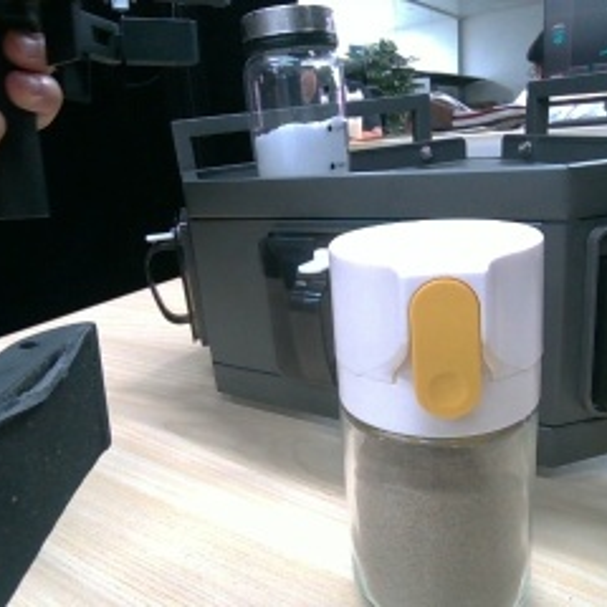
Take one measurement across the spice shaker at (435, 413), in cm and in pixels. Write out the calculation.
Physical span ≈ 5.0 cm
Endpoints: (342, 413), (532, 413)
Apparent span = 532 − 342 = 190 px
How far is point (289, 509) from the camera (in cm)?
23.9
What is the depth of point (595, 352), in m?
0.21
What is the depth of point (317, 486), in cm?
25.4
